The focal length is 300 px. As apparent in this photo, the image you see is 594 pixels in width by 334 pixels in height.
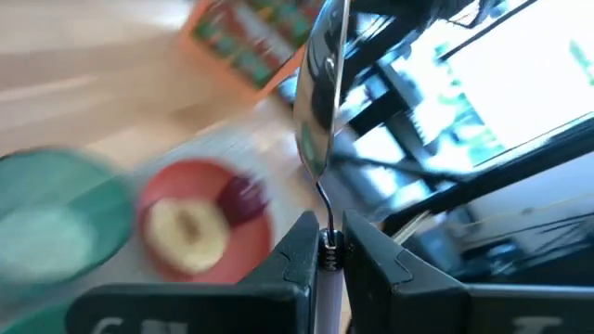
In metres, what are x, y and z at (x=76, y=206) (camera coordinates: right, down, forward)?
(-0.169, 0.027, 0.225)

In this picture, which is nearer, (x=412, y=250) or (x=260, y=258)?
(x=260, y=258)

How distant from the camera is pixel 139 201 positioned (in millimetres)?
383

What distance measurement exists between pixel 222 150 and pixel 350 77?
1.160 ft

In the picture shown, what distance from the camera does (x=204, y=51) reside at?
1.909ft

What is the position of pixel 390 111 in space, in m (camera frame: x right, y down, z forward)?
(0.308, -0.199, 1.022)

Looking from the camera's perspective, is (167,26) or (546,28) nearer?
(167,26)

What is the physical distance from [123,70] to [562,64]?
363.2 cm

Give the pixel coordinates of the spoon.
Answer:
(320, 103)

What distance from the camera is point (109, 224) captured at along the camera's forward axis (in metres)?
0.236

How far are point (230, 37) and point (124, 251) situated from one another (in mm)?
409

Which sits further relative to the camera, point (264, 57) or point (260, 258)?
point (264, 57)

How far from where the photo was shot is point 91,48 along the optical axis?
0.446 m

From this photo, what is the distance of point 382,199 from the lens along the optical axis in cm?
71.3

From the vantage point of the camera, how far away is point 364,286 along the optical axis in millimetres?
75

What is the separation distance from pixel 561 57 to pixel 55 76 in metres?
3.697

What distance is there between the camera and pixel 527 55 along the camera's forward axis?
2811 mm

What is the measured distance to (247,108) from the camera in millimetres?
630
